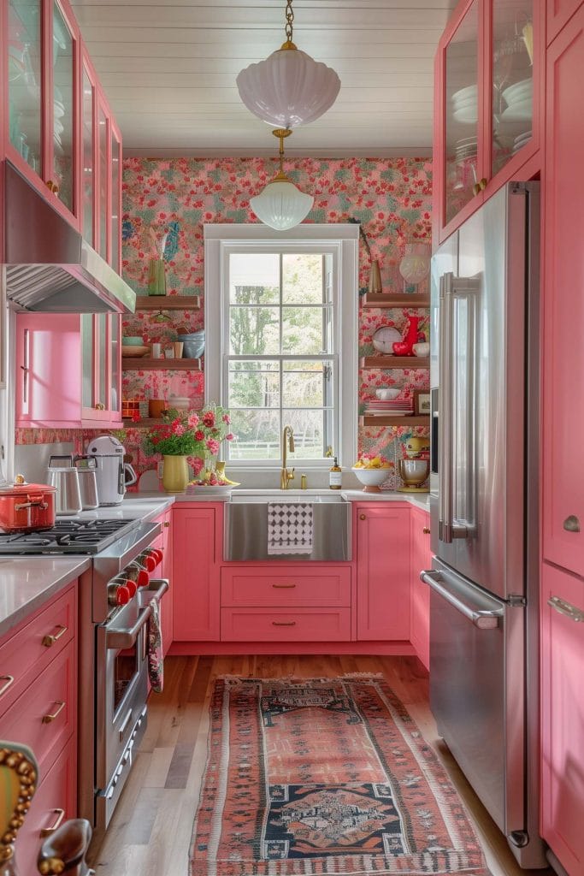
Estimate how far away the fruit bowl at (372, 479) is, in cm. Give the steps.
Edge pixels: (352, 470), (391, 472)
Physical span ≈ 22.9 cm
Span in pixels = √((391 - 352)² + (472 - 470)²) = 39 px
Focal length ≈ 710 px
Distance from the camera = focal length · physical span / span in pixels = 710 · 22.9 / 39 = 416.9 cm
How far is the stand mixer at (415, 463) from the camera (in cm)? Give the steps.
Edge pixels: (413, 436), (413, 490)
Physical span ≈ 31.6 cm
Span in pixels = 490 - 436 = 54 px
Distance from the camera = focal length · physical span / span in pixels = 710 · 31.6 / 54 = 415.5 cm
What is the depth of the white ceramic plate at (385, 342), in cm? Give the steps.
Edge pixels: (372, 340), (401, 340)
Physical span ≈ 18.4 cm
Span in pixels = 401 - 372 = 29 px
Distance from the camera = focal length · physical span / span in pixels = 710 · 18.4 / 29 = 450.5 cm
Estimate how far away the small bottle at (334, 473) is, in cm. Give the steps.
Edge pixels: (335, 457), (335, 490)
Physical span ≈ 20.0 cm
Span in pixels = 490 - 457 = 33 px
Distance from the camera = focal length · physical span / span in pixels = 710 · 20.0 / 33 = 430.3 cm
